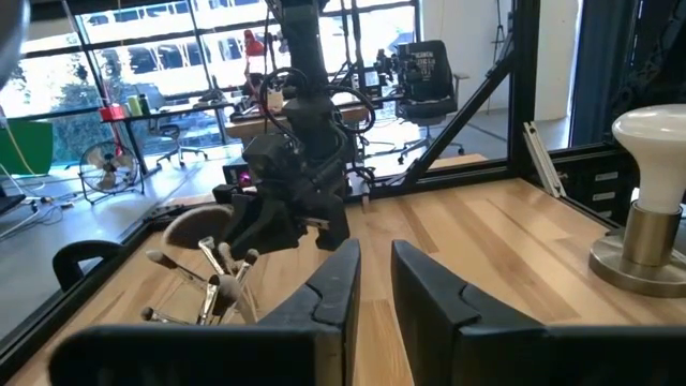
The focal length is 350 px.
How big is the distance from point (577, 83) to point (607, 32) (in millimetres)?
444

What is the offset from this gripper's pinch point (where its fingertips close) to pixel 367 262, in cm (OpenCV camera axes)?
(1.9, 7.0, 36.3)

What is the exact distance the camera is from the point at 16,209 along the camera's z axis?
11.447ft

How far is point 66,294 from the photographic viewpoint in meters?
0.47

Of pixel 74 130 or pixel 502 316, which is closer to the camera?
pixel 502 316

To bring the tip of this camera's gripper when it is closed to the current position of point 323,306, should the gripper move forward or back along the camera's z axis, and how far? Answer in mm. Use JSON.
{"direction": "back", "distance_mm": 45}

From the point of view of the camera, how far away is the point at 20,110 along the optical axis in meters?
3.78

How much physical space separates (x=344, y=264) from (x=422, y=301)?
2.1 centimetres

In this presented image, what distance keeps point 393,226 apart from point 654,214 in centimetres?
31.6

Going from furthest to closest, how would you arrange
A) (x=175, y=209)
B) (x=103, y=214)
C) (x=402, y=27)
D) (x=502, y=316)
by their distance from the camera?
1. (x=402, y=27)
2. (x=103, y=214)
3. (x=175, y=209)
4. (x=502, y=316)

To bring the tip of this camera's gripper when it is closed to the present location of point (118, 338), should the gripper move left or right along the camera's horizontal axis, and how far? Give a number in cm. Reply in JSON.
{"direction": "left", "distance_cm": 3.3}

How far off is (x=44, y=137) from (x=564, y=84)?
5690mm

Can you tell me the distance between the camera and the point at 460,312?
63 mm

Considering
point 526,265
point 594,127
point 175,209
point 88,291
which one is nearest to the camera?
point 526,265

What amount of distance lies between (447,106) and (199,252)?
9.208 feet

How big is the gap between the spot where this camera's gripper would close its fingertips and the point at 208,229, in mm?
325

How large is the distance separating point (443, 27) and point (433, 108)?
1358 millimetres

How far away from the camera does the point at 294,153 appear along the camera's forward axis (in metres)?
0.37

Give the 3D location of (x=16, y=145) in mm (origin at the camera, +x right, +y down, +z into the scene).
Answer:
(-3514, -547, 3675)

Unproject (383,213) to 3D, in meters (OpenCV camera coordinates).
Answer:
(0.066, 0.030, 0.608)

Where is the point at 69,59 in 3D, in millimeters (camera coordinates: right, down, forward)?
(-2985, -1480, 3711)

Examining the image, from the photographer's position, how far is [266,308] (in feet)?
1.35

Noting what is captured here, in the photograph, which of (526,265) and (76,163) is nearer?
(526,265)

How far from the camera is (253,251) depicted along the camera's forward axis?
329mm

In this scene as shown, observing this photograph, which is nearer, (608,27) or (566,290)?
(566,290)

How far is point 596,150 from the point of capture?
689 millimetres

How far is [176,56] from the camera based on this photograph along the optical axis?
375.5 cm
